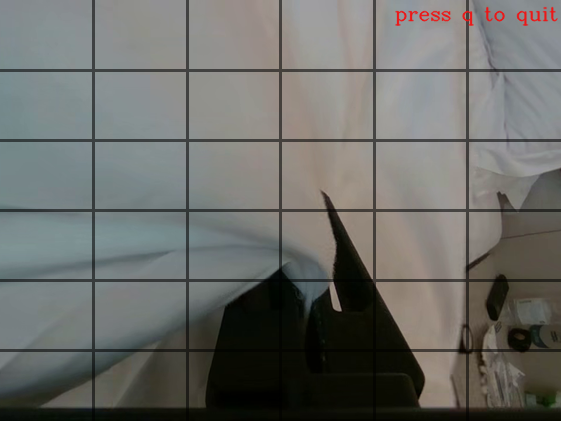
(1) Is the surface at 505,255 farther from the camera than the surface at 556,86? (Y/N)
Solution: Y
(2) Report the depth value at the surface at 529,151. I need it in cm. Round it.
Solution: 66cm
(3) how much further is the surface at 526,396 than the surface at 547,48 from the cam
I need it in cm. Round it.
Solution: 39cm
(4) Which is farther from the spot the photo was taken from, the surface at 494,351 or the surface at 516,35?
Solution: the surface at 494,351
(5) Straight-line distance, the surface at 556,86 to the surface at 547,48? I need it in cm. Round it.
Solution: 6cm
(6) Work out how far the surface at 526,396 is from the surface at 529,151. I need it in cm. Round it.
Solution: 73cm
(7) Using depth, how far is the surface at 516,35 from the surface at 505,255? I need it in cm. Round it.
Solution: 61cm
